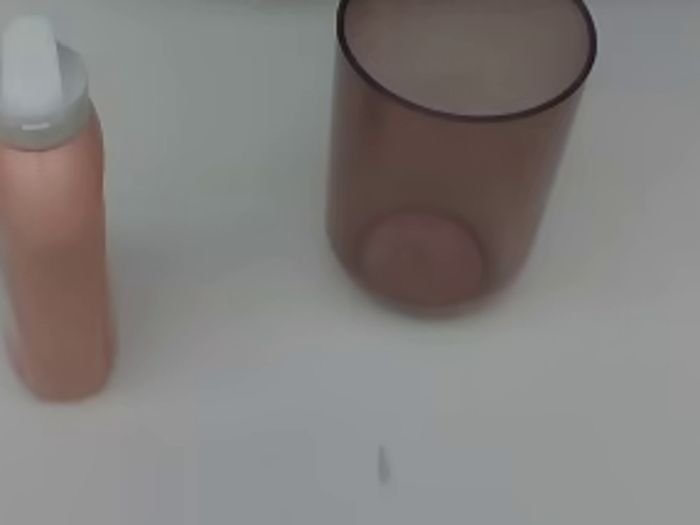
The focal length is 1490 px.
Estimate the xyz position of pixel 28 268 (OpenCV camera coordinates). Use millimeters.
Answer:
(-85, 2, 389)

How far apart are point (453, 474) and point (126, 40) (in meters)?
0.202

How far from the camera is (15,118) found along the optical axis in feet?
1.188

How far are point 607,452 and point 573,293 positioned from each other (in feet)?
0.185

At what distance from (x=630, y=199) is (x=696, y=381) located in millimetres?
70

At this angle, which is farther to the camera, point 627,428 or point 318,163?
point 318,163

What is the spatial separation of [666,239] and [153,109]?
176 mm

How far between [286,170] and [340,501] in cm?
12.3

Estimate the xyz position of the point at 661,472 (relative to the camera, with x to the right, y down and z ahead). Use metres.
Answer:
(0.087, 0.059, 0.443)

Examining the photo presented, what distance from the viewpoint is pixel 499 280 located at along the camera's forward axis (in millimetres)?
458

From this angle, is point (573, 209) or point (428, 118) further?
point (573, 209)

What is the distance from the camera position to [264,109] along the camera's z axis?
0.516 m

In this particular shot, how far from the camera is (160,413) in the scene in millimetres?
439

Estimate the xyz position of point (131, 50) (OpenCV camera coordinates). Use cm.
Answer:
(-7.8, -7.6, 52.9)

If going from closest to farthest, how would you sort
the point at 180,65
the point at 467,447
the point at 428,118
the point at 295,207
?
the point at 428,118 < the point at 467,447 < the point at 295,207 < the point at 180,65

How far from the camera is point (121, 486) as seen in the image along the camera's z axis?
424mm

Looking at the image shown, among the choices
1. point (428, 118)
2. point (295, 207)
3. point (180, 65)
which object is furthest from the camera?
point (180, 65)

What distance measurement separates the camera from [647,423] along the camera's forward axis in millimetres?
452

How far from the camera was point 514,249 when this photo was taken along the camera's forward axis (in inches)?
17.63

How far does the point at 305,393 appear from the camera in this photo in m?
0.447

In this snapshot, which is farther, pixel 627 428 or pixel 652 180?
pixel 652 180

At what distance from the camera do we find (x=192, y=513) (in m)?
0.420

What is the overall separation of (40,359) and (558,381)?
6.06 inches
